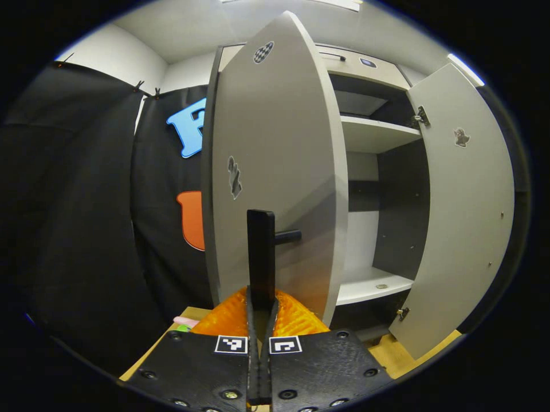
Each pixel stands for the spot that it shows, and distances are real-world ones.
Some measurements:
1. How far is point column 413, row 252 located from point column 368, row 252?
approx. 211 mm
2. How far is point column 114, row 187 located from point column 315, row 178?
approx. 847 mm
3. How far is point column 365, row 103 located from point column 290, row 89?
approx. 484 mm
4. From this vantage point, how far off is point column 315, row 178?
approx. 118 mm
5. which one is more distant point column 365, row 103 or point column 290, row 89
point column 365, row 103
